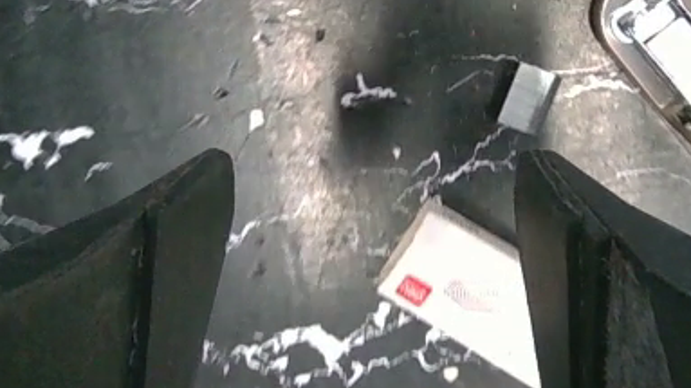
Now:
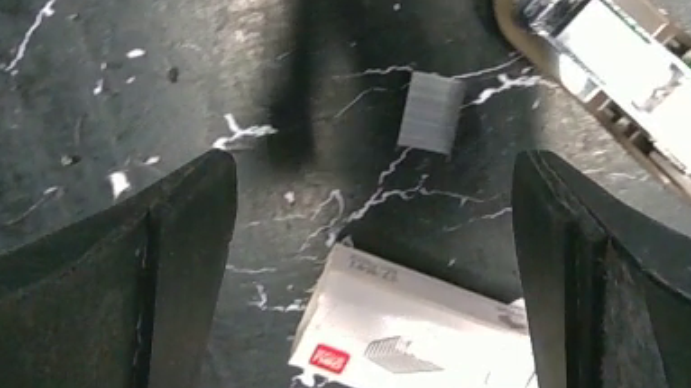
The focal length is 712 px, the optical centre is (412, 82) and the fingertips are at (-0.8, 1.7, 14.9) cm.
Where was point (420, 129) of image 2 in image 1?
[517, 111]
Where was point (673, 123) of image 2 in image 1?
out of view
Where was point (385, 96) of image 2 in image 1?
[492, 79]
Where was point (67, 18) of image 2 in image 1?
out of view
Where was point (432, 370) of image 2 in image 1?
[498, 314]
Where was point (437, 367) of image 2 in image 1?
[503, 313]
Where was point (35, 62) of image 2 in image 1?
[210, 7]
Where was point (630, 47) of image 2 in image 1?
out of view
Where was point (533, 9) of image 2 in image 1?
[627, 24]
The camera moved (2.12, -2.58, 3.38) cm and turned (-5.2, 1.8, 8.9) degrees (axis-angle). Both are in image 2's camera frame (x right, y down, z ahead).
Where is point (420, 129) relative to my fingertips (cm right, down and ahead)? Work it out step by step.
Match in image 1: (517, 111)
Lens distortion: small
With the camera's turn undone = (517, 111) rotated by (5.2, -1.8, -8.9) degrees = (493, 32)
Shift in y = 32 − 129 = -97 px
Pixels from centre = 32 − 82 = -50 px
Depth = (focal length × move down − pixels from centre × move ahead) / shift = (712 × (-2.58) − (-50) × 3.38) / (-97) = (-1836.96 − (-169)) / (-97) = -1667.96 / (-97) = 17.2 cm
Right of the camera = (x − centre x) × depth / focal length = (420 − 412) × 17.2 / 712 = 0.2 cm
Down from the camera = (y − centre y) × depth / focal length = (129 − 82) × 17.2 / 712 = 1.1 cm
Offset = (right, down, depth) − fingertips = (0.2, 1.1, 17.2) − (-0.8, 1.7, 14.9) = (1.0, -0.6, 2.3) cm
Between the fingers? no
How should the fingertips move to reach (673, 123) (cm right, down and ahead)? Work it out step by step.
Match in image 1: out of view, so can't triangulate
Depth by eye ≈ 14.9 cm
Right of the camera = (x − centre x) × depth / focal length = (673 − 412) × 14.9 / 712 = 5.5 cm
Down from the camera = (y − centre y) × depth / focal length = (123 − 82) × 14.9 / 712 = 0.9 cm
Offset = (right, down, depth) − fingertips = (5.5, 0.9, 14.9) − (-0.8, 1.7, 14.9) = (6.3, -0.8, 0.0) cm
Between the fingers? no
